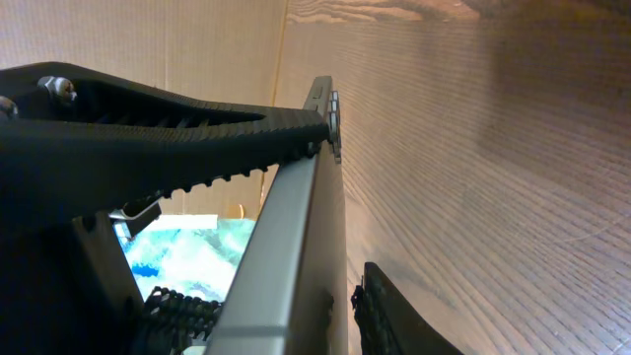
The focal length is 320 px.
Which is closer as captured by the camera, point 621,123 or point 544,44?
point 621,123

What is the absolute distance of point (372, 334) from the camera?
0.07 metres

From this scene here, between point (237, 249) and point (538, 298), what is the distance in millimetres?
783

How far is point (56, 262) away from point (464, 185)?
211mm

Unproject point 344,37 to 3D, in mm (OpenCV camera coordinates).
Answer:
(38, -166, 384)

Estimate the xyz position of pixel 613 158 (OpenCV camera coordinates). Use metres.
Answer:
(0.128, -0.008, 0.135)

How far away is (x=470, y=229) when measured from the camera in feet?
0.67

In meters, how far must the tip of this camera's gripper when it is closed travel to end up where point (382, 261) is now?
0.22

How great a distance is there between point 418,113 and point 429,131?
2.1 centimetres

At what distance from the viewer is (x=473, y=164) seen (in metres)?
0.20

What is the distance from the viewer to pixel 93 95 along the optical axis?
79 mm

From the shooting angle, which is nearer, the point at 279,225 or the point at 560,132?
the point at 279,225

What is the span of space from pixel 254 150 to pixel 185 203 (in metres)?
0.74

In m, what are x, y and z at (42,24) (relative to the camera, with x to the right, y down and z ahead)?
(-0.456, -0.257, 0.537)

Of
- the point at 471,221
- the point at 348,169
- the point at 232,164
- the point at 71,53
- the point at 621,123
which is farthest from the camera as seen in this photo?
the point at 71,53

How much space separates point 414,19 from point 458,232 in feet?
0.57

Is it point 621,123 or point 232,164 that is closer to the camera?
point 232,164

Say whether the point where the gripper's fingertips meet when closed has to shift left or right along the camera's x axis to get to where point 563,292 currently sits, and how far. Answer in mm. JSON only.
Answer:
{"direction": "right", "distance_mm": 120}

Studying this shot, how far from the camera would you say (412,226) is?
258 millimetres

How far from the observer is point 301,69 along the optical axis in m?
0.53

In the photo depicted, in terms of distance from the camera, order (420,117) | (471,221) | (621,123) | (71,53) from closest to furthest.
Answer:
(621,123), (471,221), (420,117), (71,53)

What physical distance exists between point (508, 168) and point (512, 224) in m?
0.03

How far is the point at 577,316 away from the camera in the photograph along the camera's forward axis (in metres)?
0.15

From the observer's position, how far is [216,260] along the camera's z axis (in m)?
0.86

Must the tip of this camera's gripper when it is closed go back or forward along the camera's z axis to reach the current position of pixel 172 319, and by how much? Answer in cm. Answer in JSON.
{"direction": "forward", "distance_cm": 3.2}

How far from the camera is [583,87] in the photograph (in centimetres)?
14.6

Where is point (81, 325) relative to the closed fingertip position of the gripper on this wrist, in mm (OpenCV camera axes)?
(-74, 13, 6)
